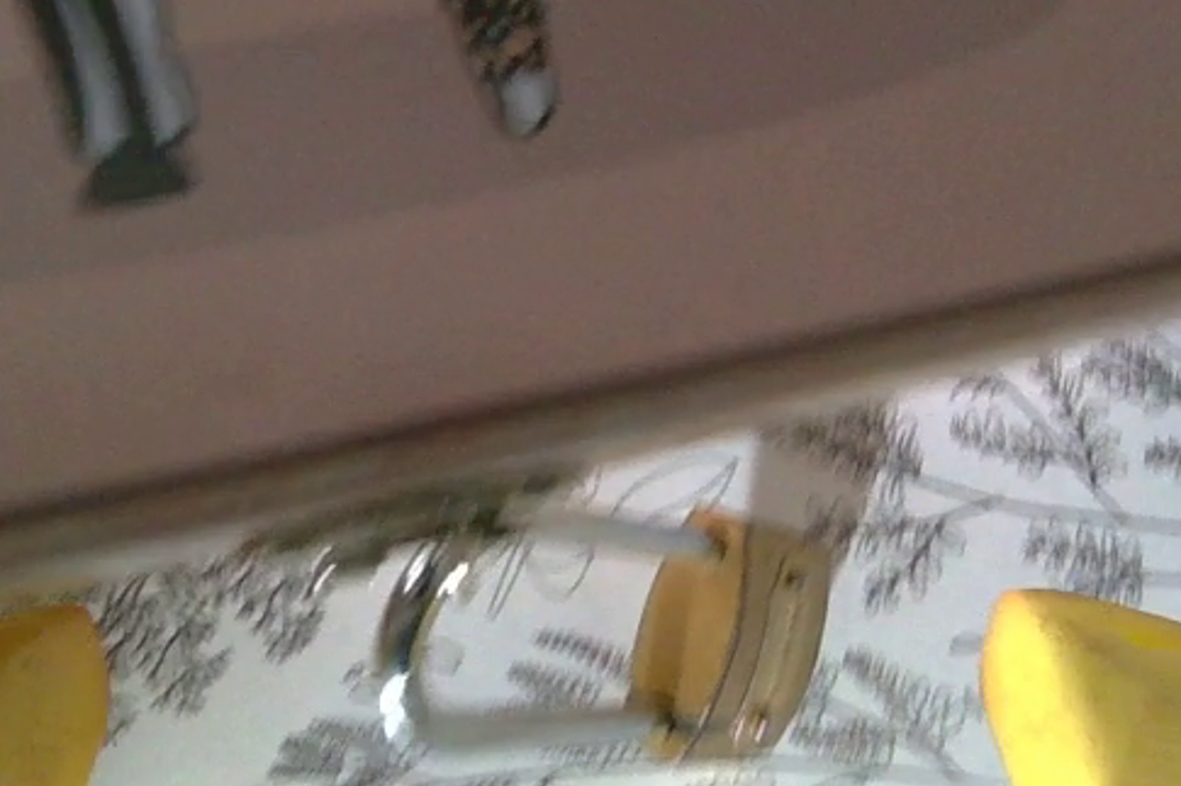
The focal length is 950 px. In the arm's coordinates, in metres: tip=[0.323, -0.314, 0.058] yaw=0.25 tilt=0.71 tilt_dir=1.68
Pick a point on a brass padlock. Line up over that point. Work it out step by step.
Brass padlock: pixel (731, 641)
Where the gripper would land: (506, 615)
Error right in the picture ~ 0.025 m
Error up in the picture ~ -0.001 m
Picture right, in the arm's axes = (cos(yaw), sin(yaw)) = (cos(0.25), sin(0.25)) = (0.969, 0.247)
Picture up, in the arm's axes = (-sin(yaw), cos(yaw)) = (-0.247, 0.969)
Move = error right * picture right + error up * picture up = 0.025 * (0.969, 0.247) + (-0.001) * (-0.247, 0.969) = (0.024, 0.005) m
Target = tip + move = (0.323, -0.314) + (0.024, 0.005) = (0.347, -0.309) m
Length of the move = sqrt(0.024**2 + 0.005**2) = 0.025 m
Lined up before moving (within 0.02 m)? 0.025 >= 0.02, so no
